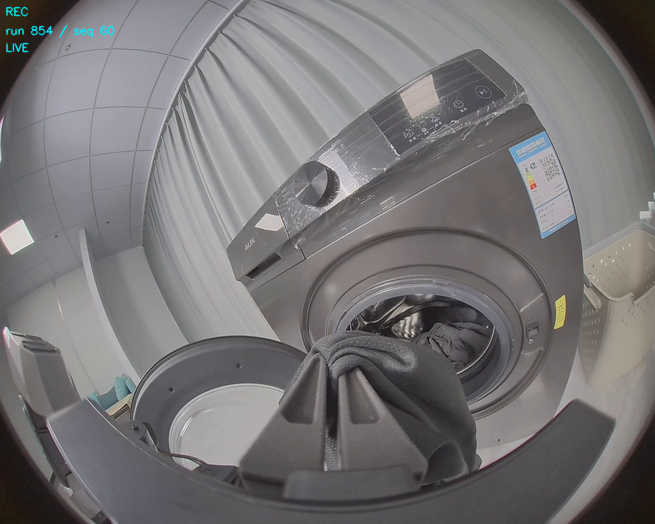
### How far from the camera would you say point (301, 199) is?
23.8 centimeters

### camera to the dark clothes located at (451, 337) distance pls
38.3 centimeters

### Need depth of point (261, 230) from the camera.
31.2 centimeters

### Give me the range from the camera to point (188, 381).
21.1 centimeters

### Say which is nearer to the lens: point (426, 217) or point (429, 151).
point (429, 151)

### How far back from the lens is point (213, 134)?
96.2 centimeters

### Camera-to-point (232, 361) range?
26.2 centimeters

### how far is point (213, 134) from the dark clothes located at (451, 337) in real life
169.6 centimeters

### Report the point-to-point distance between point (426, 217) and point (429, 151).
7.6 centimeters

